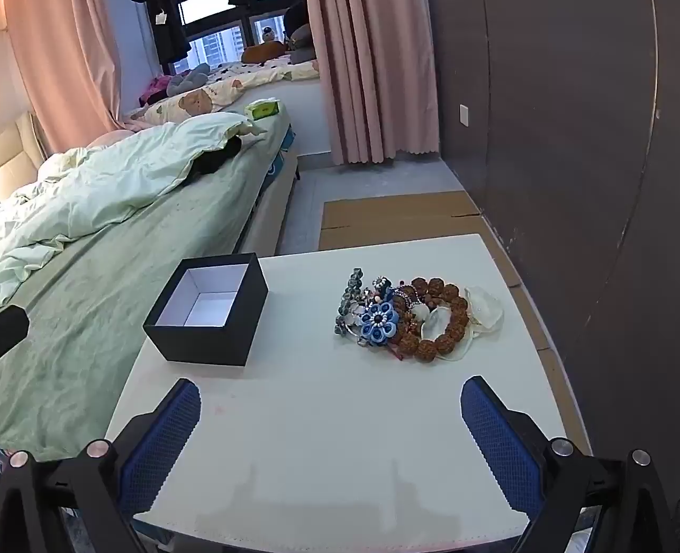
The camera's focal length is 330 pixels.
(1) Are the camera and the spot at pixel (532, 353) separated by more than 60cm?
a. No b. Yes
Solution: a
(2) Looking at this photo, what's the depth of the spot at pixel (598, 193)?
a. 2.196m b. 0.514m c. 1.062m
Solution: b
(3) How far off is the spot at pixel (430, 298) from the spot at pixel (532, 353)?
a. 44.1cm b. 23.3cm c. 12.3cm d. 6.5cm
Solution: c
